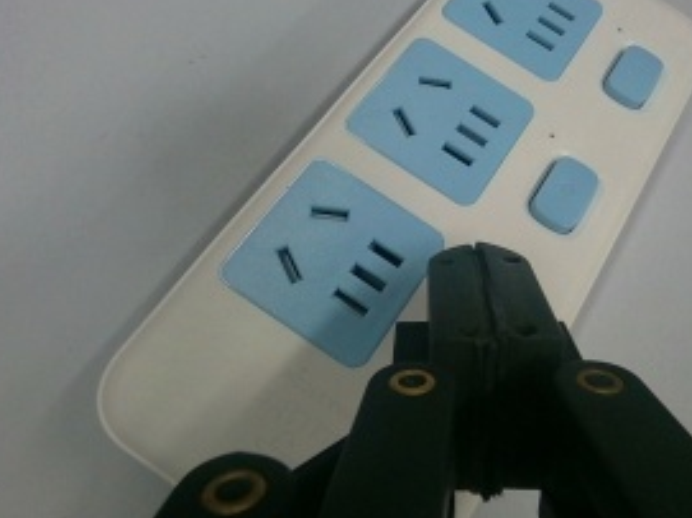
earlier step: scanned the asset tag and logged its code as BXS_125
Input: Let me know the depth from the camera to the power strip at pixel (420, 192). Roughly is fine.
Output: ~12 centimeters
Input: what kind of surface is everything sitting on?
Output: a plain grey surface
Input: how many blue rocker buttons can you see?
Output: two
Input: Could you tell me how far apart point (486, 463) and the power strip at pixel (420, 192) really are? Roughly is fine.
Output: ~6 centimeters
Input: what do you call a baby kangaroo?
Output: a joey
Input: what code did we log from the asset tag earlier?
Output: The code logged from the asset tag was BXS_125.
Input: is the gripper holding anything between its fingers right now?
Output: no, the jaws are closed and empty
